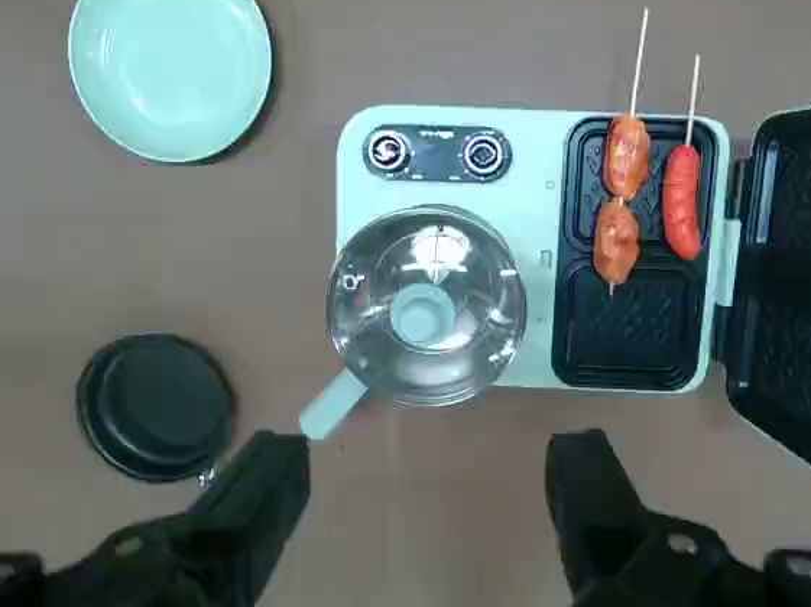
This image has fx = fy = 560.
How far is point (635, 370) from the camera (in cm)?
53.3
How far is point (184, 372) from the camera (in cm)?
59.7
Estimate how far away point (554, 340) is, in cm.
52.9
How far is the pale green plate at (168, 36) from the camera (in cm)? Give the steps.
Physical size ≈ 19.9 cm
Edge pixels: (68, 54), (271, 54)
Apparent size = 271 - 68 = 203 px
Depth = focal length · physical size / apparent size = 560 · 19.9 / 203 = 54.9 cm
